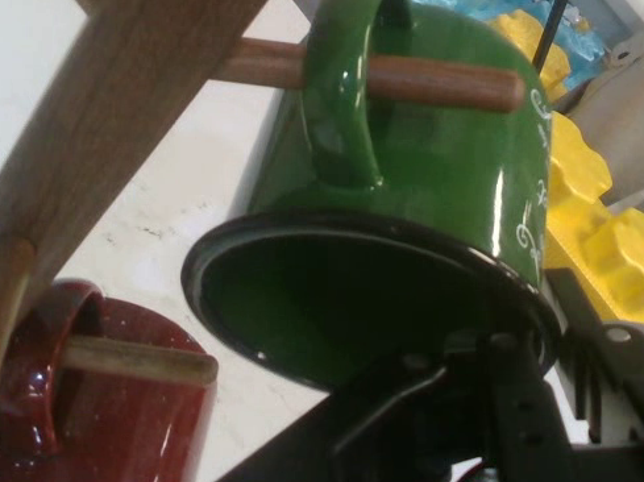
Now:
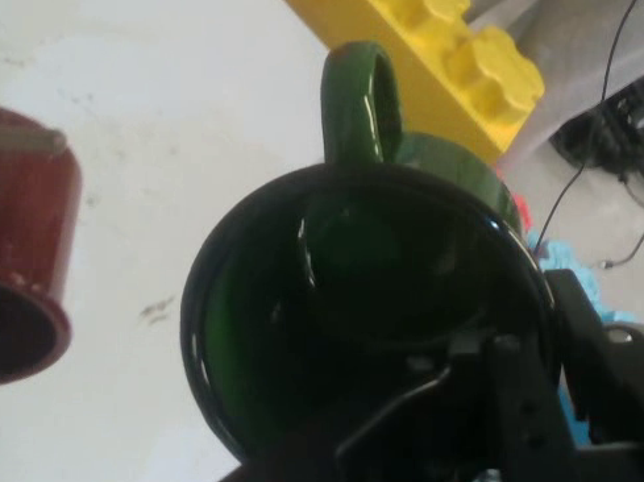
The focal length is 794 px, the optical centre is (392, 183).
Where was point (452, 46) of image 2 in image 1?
[589, 227]
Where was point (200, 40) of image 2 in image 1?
hidden
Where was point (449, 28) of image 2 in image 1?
[588, 208]
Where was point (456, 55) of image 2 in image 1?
[593, 238]
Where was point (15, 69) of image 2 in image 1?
[154, 236]
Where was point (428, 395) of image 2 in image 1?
moved
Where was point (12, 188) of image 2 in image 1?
[140, 410]
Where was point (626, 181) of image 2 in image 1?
out of view
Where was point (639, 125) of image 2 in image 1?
out of view
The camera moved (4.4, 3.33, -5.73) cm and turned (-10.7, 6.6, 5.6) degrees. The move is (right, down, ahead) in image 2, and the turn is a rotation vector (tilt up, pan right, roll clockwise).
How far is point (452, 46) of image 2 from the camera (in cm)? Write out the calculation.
Same point in image 1: (589, 227)
Lens distortion: small
Corrected for the turn = (589, 227) rotated by (10.7, -6.6, -5.6) degrees = (491, 64)
Disparity in x = 491 − 452 = 39 px
Pixels from centre = 491 − 392 = 99 px
Depth = (focal length × move right − pixels from centre × move ahead) ÷ disparity = (794 × 4.4 − 99 × (-5.73)) ÷ 39 = (3493.6 − (-567.27)) ÷ 39 = 4060.87 ÷ 39 = 104.1 cm
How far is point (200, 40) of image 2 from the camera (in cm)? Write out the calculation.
Same point in image 1: hidden, so can't triangulate
Depth ≈ 61.5 cm
